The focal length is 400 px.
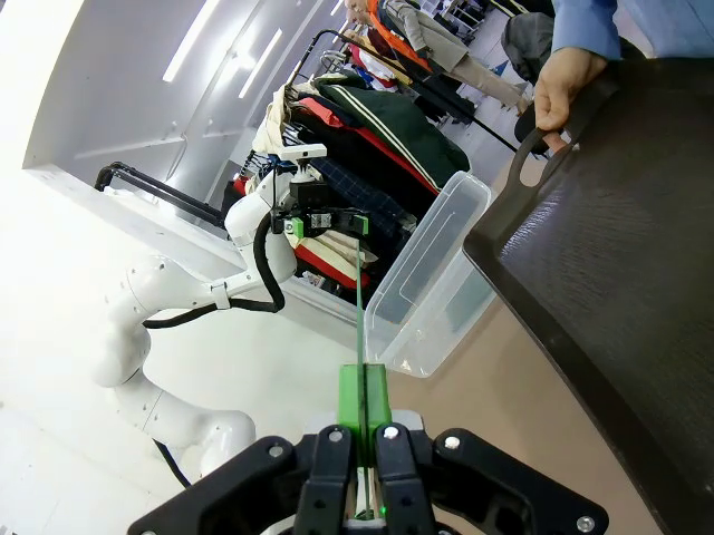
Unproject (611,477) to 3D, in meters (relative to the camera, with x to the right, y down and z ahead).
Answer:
(0.214, 0.169, 0.262)

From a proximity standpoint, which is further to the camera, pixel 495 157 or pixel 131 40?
pixel 495 157

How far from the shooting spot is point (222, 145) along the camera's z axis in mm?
5240

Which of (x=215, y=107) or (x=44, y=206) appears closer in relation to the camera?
(x=44, y=206)

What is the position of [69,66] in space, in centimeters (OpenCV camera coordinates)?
(-145.7, -106.5, 145.7)

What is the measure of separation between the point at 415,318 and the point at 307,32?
6.632 metres

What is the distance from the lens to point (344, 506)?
88 millimetres

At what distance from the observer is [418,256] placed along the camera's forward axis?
2.305ft

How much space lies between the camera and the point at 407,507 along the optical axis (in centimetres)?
8.3

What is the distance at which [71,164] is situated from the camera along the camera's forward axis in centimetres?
200.0

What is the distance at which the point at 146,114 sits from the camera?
2694mm

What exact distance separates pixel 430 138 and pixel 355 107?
328 millimetres

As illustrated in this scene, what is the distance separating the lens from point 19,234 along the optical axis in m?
1.604

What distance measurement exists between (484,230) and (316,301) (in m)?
1.738

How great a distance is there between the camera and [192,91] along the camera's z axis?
3.356 meters

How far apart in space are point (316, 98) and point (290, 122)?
0.568 ft

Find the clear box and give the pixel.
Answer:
[430,295]

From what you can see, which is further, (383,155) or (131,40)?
(131,40)
